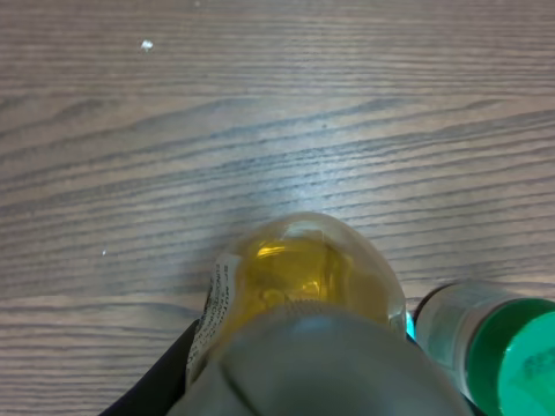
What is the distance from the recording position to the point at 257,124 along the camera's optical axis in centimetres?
23.8

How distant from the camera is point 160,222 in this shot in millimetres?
229

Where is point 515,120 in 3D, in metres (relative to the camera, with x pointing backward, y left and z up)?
(-0.251, -0.162, 0.060)

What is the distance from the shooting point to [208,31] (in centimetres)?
24.0

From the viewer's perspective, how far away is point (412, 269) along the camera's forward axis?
0.238m

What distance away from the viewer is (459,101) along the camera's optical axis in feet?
0.817

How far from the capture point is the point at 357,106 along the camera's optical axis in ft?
0.800

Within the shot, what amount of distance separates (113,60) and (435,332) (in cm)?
24.9

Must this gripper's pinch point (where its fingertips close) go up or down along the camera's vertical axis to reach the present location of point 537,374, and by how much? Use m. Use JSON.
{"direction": "down", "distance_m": 0.036}

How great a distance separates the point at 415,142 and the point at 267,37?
118mm

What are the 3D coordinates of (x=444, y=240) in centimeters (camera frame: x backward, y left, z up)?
(-24.1, -10.8, -2.1)

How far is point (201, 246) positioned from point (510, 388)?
0.170 metres

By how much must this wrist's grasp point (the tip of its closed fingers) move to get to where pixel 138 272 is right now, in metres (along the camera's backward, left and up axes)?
(-0.131, 0.084, -0.004)

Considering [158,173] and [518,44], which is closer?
[158,173]

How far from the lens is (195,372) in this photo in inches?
2.64

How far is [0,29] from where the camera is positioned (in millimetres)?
231

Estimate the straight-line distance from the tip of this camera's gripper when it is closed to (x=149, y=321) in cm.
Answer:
15.4

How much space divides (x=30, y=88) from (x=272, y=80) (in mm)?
147

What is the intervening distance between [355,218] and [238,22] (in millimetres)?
147

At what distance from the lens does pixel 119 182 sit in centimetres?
22.9

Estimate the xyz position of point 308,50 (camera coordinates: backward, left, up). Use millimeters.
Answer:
(-244, -20, 103)

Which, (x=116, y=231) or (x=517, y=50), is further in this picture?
(x=517, y=50)

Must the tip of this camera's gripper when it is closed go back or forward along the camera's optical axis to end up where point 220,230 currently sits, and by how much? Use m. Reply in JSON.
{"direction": "forward", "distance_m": 0.136}

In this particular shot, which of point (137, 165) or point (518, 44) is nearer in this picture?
point (137, 165)

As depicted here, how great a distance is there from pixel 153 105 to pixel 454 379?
0.228 metres
